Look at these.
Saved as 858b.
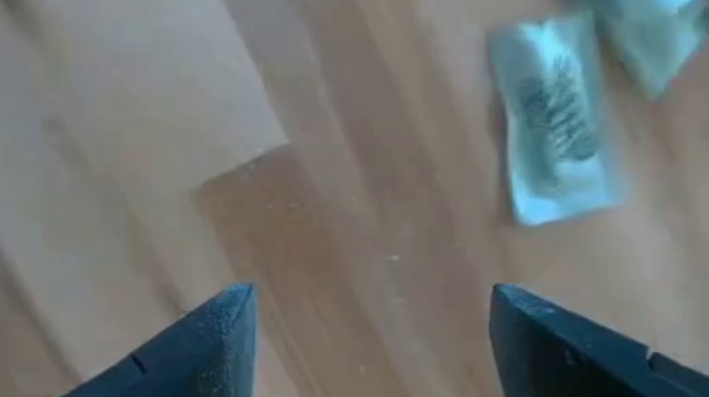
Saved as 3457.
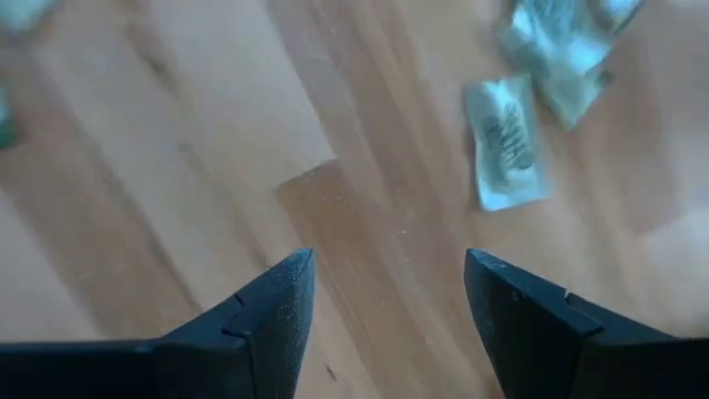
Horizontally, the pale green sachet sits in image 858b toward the right.
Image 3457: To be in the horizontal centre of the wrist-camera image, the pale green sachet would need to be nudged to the left.
